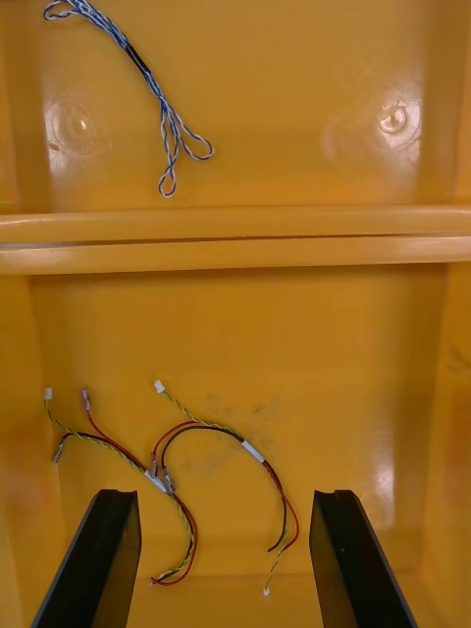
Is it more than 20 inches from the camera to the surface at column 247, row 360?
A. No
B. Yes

A. No

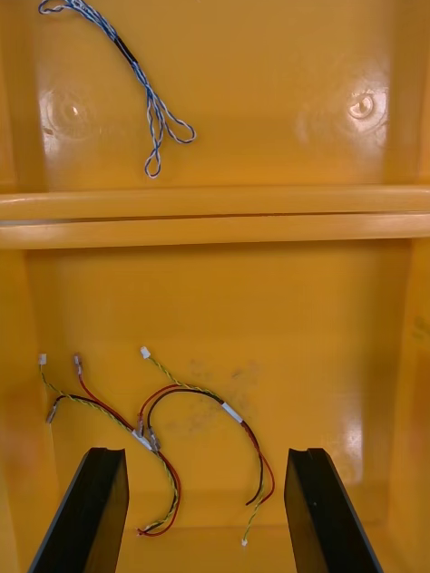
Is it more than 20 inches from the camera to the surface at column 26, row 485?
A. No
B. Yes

A. No

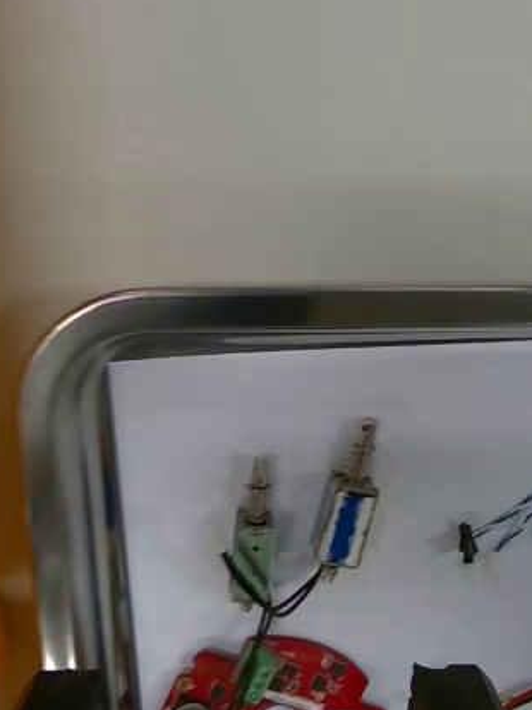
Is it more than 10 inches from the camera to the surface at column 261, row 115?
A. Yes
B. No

B. No

